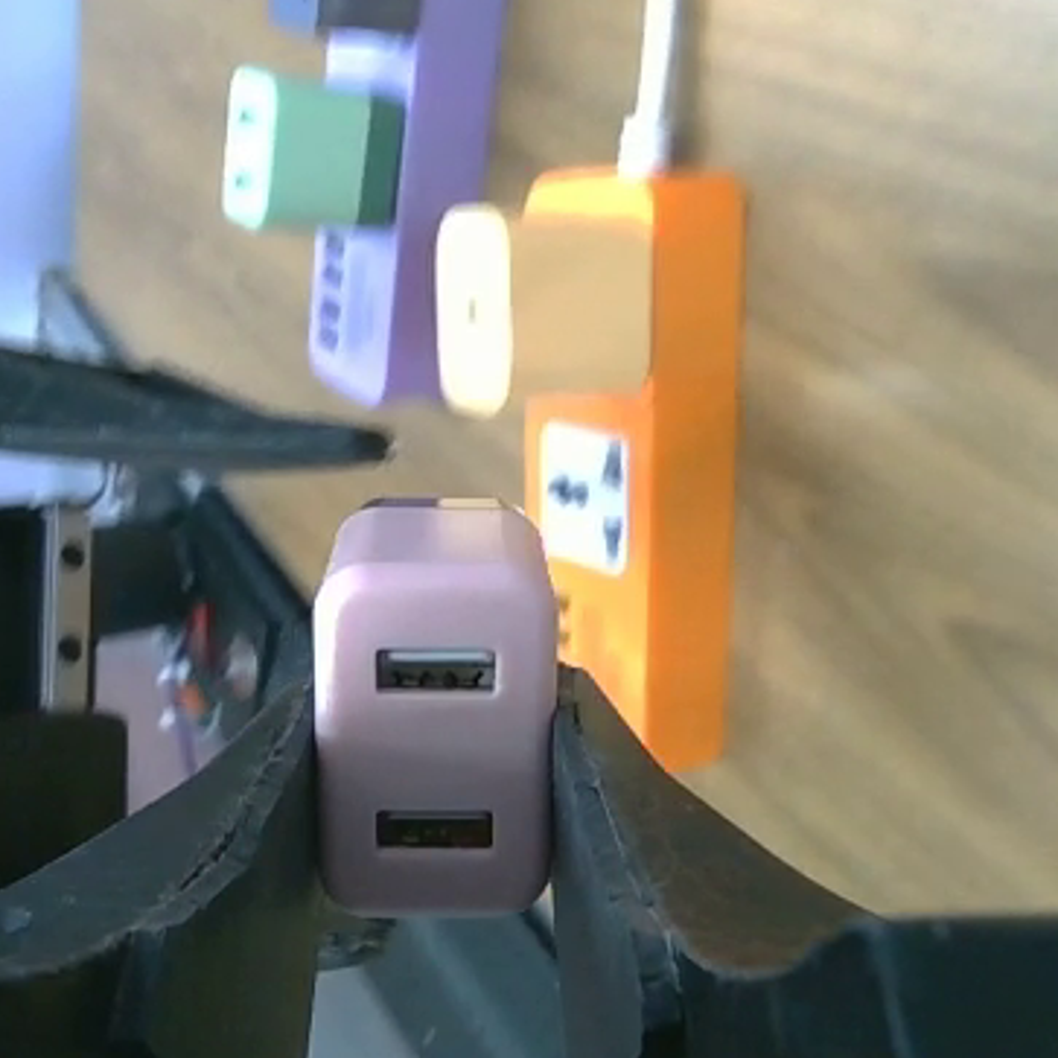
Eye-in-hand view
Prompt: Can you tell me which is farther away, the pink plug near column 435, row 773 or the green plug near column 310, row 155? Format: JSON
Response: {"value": "green plug"}

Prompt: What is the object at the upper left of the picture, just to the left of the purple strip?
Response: It is a green plug-in adapter with a pale front face.

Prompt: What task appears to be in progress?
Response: The gripper appears to be handling a USB charger near power strips, possibly to plug it in or after unplugging it.

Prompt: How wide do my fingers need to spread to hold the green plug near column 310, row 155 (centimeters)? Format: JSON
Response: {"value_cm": 5.1}

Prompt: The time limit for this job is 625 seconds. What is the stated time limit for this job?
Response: The stated time limit is 625 seconds.

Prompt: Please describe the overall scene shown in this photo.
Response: Dark gripper fingers hold a pink charger with two USB ports above a wooden-looking surface. Behind it are an orange power strip with a white cable and a purple power strip, each with adapters plugged in. Parts of dark equipment are visible along the left side.

